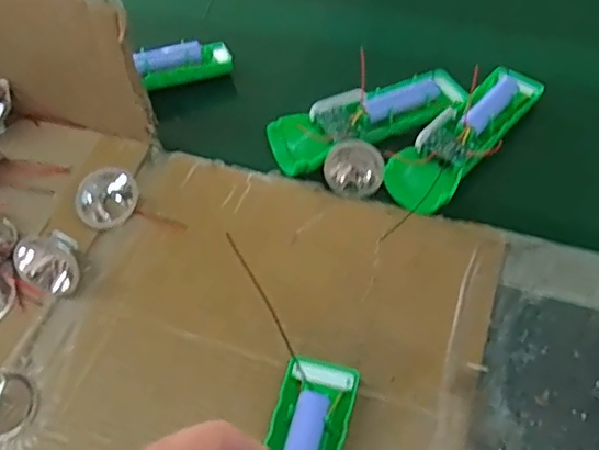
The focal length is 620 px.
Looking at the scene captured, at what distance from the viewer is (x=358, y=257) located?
420mm

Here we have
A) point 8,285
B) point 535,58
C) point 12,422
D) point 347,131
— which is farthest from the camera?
point 535,58

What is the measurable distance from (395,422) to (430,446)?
2.5cm

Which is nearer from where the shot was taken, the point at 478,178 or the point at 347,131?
the point at 347,131

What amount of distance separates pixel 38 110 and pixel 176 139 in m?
0.118

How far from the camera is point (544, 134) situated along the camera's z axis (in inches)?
24.13

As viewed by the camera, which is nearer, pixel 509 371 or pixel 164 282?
pixel 509 371

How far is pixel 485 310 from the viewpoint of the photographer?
383 mm

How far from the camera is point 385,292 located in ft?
1.331

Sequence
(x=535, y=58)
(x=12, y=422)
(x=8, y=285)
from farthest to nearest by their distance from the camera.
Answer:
1. (x=535, y=58)
2. (x=8, y=285)
3. (x=12, y=422)

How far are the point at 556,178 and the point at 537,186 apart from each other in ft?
0.066

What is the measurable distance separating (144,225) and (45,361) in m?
0.110

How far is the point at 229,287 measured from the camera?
41.2cm

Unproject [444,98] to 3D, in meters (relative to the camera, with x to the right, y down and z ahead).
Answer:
(0.110, -0.096, 0.467)

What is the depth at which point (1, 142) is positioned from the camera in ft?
1.566

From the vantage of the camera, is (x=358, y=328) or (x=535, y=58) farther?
(x=535, y=58)

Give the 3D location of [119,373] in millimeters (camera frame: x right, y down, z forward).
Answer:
(-112, 92, 384)

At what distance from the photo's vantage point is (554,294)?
0.389 m

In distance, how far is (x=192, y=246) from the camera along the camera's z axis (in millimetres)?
427

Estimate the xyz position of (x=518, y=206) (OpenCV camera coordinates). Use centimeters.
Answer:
(22.0, -1.8, 62.3)

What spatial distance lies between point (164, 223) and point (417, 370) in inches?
7.82

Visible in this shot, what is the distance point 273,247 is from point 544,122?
1.116 feet

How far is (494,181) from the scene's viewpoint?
639 mm
